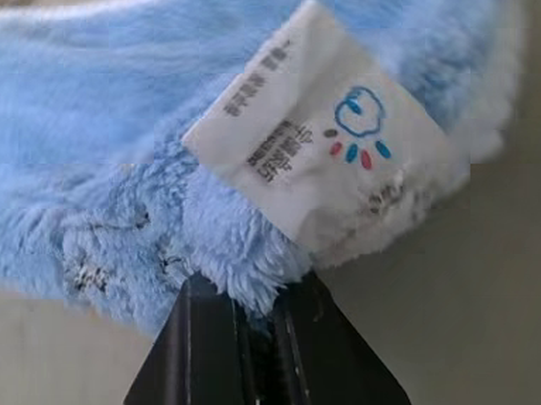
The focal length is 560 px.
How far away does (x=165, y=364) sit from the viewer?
2.61 inches

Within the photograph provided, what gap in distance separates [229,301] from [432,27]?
0.183 ft

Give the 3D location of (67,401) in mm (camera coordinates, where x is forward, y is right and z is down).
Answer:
(146, -56, 55)

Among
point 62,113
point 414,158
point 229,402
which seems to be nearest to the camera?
point 229,402

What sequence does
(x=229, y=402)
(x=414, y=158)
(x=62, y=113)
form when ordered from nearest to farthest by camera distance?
(x=229, y=402) → (x=414, y=158) → (x=62, y=113)

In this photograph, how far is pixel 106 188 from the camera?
109 mm

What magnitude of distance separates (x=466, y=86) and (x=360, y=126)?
2.4 cm

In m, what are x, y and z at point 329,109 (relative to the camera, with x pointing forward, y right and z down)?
(0.080, 0.008, -0.013)

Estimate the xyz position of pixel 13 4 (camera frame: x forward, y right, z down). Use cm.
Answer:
(22.4, -10.7, -8.3)

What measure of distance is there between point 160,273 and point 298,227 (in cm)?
2.7

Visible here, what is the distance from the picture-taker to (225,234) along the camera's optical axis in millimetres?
79

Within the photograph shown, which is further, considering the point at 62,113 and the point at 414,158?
the point at 62,113

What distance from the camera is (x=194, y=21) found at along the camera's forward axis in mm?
134

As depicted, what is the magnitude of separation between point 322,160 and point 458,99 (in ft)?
0.094

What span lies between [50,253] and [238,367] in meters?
0.068

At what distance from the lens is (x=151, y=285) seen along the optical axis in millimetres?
93

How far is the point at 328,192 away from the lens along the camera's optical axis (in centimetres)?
8.0

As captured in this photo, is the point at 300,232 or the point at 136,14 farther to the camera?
the point at 136,14

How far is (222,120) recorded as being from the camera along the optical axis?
0.078 metres

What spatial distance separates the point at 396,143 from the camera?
0.083m

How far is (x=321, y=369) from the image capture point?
0.066m
